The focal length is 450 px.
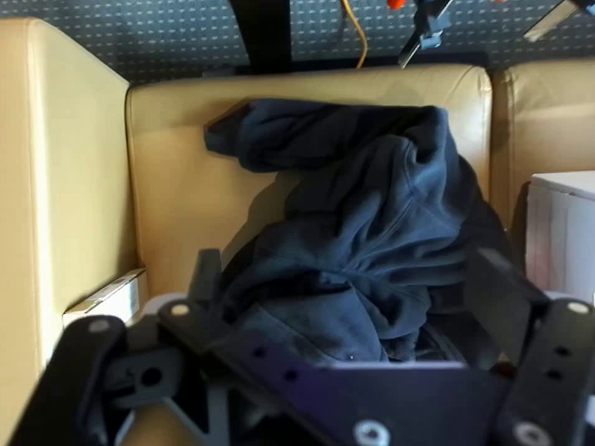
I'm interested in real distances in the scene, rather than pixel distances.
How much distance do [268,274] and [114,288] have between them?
234 mm

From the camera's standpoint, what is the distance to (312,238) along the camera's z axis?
22.57 inches

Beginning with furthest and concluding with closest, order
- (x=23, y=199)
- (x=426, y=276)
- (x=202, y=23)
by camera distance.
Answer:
(x=202, y=23)
(x=426, y=276)
(x=23, y=199)

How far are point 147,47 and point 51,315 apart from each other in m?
0.89

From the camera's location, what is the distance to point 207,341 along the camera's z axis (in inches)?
3.79

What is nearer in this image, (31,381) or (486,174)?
(31,381)

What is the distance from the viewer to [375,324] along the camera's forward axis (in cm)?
60.5

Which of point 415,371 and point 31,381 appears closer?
point 415,371

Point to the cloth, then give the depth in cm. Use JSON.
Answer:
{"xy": [370, 210], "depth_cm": 54.9}

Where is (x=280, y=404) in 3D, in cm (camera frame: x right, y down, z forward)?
(-0.3, 3.1, 7.8)

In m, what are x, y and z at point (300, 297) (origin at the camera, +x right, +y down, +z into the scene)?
(0.003, 0.094, 0.578)

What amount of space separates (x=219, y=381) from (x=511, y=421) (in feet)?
0.17

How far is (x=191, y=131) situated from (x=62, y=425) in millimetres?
689

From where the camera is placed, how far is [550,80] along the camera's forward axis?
2.392ft

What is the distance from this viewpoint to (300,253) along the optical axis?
575 millimetres

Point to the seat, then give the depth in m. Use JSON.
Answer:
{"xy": [197, 205], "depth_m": 0.729}

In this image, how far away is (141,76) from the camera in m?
1.17

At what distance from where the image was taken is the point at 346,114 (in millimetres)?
656

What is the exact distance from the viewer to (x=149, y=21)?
116.7 centimetres
